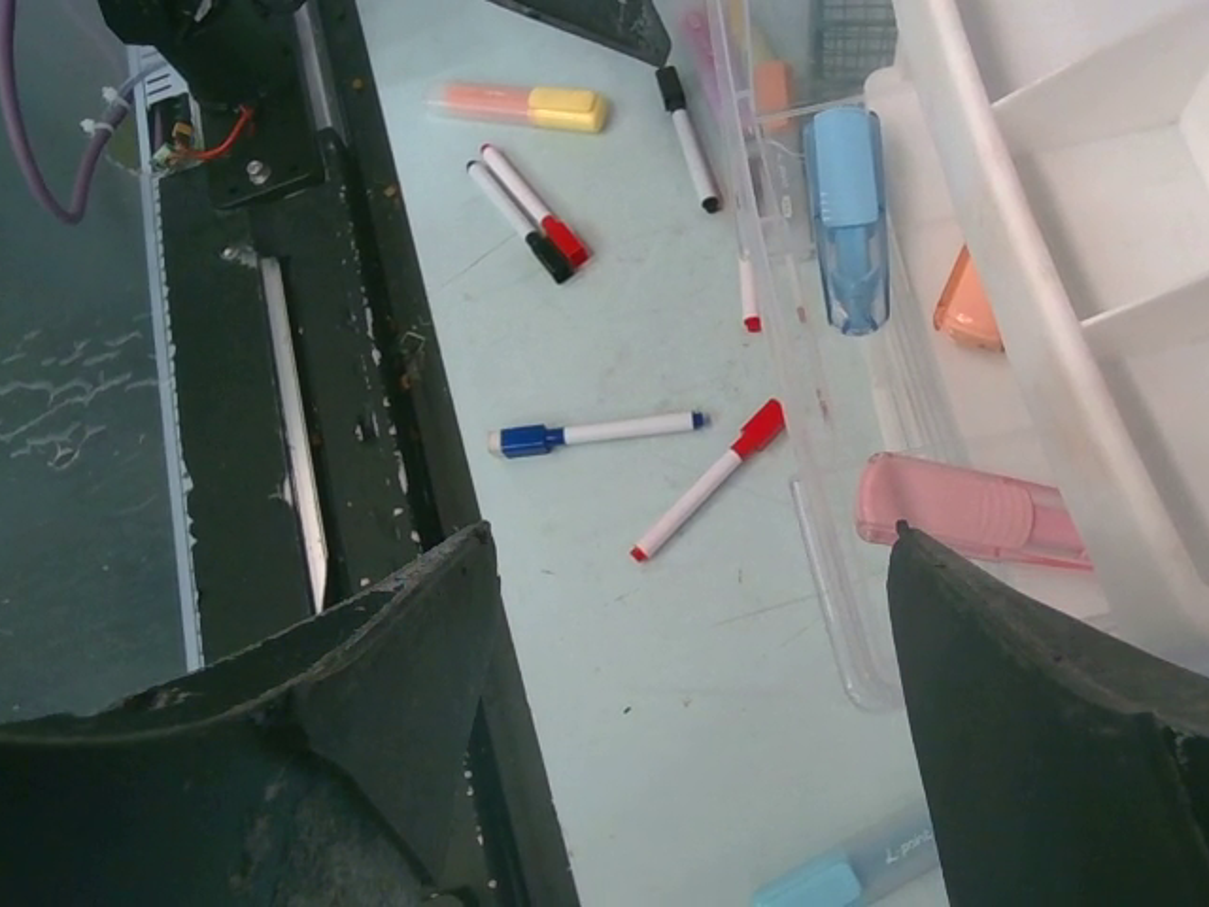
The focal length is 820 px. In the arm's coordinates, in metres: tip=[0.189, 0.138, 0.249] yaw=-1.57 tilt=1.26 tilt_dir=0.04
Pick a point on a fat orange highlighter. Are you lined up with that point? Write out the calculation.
Fat orange highlighter: pixel (550, 108)
Where the gripper would land, going straight down: (754, 679)
Gap right in the picture: about -0.114 m
Gap up in the picture: about 0.329 m
Picture right, in the arm's axes = (cos(yaw), sin(yaw)) = (cos(-1.57), sin(-1.57)) = (0.001, -1.000)
Picture up, in the arm's axes = (-sin(yaw), cos(yaw)) = (1.000, 0.001)
Move = gap right * picture right + gap up * picture up = -0.114 * (0.001, -1.000) + 0.329 * (1.000, 0.001) = (0.329, 0.114) m
New position = tip + move = (0.189, 0.138) + (0.329, 0.114) = (0.518, 0.252) m
Length of the move = sqrt(0.329^2 + 0.114^2) = 0.348 m
Lined up (within 0.02 m)? 0.348 >= 0.02, so no
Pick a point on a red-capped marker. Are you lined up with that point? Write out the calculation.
Red-capped marker: pixel (762, 426)
Where the gripper would land, going straight down: (754, 679)
Gap right in the picture: about 0.007 m
Gap up in the picture: about 0.120 m
Picture right, in the arm's axes = (cos(yaw), sin(yaw)) = (cos(-1.57), sin(-1.57)) = (0.001, -1.000)
Picture up, in the arm's axes = (-sin(yaw), cos(yaw)) = (1.000, 0.001)
Move = gap right * picture right + gap up * picture up = 0.007 * (0.001, -1.000) + 0.120 * (1.000, 0.001) = (0.120, -0.007) m
New position = tip + move = (0.189, 0.138) + (0.120, -0.007) = (0.309, 0.131) m
Length of the move = sqrt(0.120^2 + (-0.007)^2) = 0.120 m
Lined up (within 0.02 m)? 0.120 >= 0.02, so no
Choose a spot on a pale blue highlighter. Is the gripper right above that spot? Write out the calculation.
Pale blue highlighter: pixel (841, 131)
Where the gripper would land, going straight down: (754, 679)
Gap right in the picture: about 0.041 m
Gap up in the picture: about 0.167 m
Picture right, in the arm's axes = (cos(yaw), sin(yaw)) = (cos(-1.57), sin(-1.57)) = (0.001, -1.000)
Picture up, in the arm's axes = (-sin(yaw), cos(yaw)) = (1.000, 0.001)
Move = gap right * picture right + gap up * picture up = 0.041 * (0.001, -1.000) + 0.167 * (1.000, 0.001) = (0.167, -0.041) m
New position = tip + move = (0.189, 0.138) + (0.167, -0.041) = (0.356, 0.097) m
Length of the move = sqrt(0.167^2 + (-0.041)^2) = 0.172 m
Lined up (within 0.02 m)? 0.172 >= 0.02, so no
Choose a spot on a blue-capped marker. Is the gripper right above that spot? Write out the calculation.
Blue-capped marker: pixel (529, 439)
Where the gripper would land, going straight down: (754, 679)
Gap right in the picture: about -0.112 m
Gap up in the picture: about 0.119 m
Picture right, in the arm's axes = (cos(yaw), sin(yaw)) = (cos(-1.57), sin(-1.57)) = (0.001, -1.000)
Picture up, in the arm's axes = (-sin(yaw), cos(yaw)) = (1.000, 0.001)
Move = gap right * picture right + gap up * picture up = -0.112 * (0.001, -1.000) + 0.119 * (1.000, 0.001) = (0.119, 0.112) m
New position = tip + move = (0.189, 0.138) + (0.119, 0.112) = (0.308, 0.250) m
Length of the move = sqrt(0.119^2 + 0.112^2) = 0.163 m
Lined up (within 0.02 m)? 0.163 >= 0.02, so no
